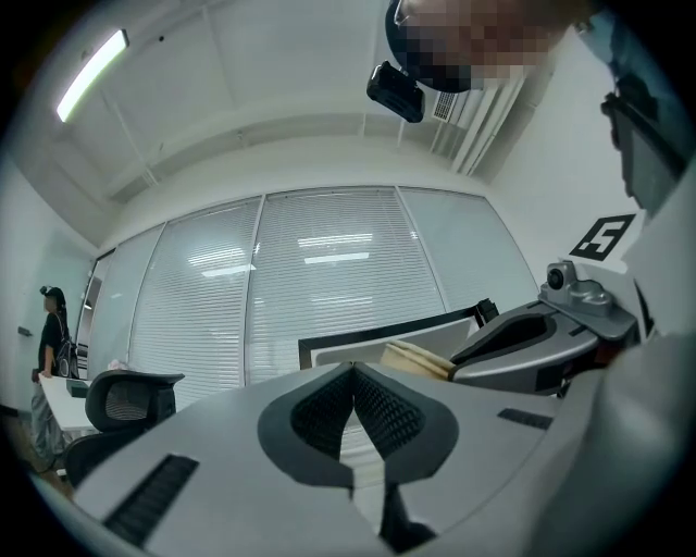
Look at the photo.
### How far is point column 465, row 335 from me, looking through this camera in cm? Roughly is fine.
36

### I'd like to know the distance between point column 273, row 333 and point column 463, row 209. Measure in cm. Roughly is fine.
169

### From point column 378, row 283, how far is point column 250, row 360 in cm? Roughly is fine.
77

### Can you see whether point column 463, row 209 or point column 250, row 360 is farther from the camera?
point column 463, row 209

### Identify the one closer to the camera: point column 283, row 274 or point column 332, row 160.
point column 283, row 274

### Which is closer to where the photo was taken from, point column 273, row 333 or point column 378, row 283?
point column 273, row 333

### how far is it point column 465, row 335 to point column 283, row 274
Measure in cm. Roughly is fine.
87

